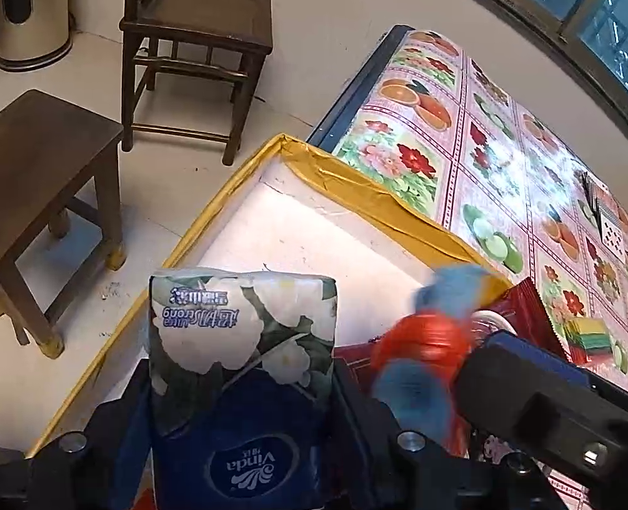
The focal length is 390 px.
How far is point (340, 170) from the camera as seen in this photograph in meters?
0.223

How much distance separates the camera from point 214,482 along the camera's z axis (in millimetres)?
89

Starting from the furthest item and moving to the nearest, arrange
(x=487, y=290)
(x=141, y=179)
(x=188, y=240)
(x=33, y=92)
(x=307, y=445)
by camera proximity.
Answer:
(x=141, y=179) > (x=33, y=92) > (x=487, y=290) > (x=188, y=240) > (x=307, y=445)

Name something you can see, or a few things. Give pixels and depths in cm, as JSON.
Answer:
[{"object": "blue floral tissue pack", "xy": [240, 390], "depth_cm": 9.4}, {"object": "yellow-rimmed box", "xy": [323, 174], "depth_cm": 22.5}]

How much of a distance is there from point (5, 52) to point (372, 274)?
1821 mm

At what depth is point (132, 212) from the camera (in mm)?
1034

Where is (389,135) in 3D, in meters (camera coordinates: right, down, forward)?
(0.070, -0.105, 0.327)

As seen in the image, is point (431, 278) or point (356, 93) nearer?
point (431, 278)

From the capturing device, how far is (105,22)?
136.2 centimetres

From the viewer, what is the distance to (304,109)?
1.484m

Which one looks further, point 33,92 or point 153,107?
point 153,107

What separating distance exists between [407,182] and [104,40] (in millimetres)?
1827

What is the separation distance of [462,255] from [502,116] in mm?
390

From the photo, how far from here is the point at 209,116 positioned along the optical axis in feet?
4.424

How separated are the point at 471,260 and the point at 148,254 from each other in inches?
36.62

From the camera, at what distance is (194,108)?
1.346 metres

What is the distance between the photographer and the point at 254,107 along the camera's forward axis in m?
1.461

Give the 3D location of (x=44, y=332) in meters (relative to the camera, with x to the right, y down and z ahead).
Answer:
(-0.547, 0.159, 0.640)
